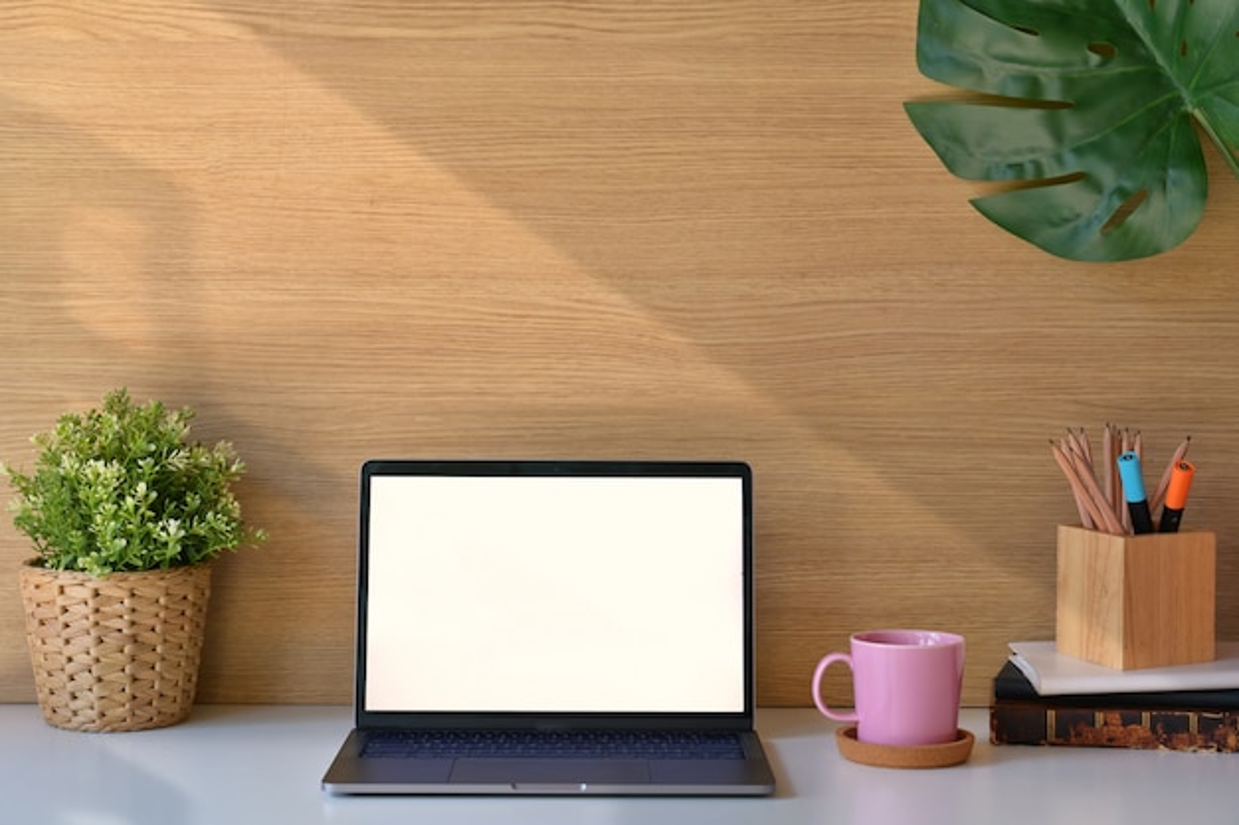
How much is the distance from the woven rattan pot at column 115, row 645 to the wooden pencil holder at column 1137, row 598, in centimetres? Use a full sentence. The woven rattan pot at column 115, row 645 and the wooden pencil holder at column 1137, row 598 sit about 78.6 centimetres from each other.
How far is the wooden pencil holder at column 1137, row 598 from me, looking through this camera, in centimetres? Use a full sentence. Measured from the camera, the wooden pencil holder at column 1137, row 598 is 176.3 centimetres away.
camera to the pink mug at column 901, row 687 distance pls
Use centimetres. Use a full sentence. Along the camera's viewing axis, the pink mug at column 901, row 687 is 169.7 centimetres out.
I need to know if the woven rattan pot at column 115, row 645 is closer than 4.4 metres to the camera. yep
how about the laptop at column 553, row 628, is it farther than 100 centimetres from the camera yep
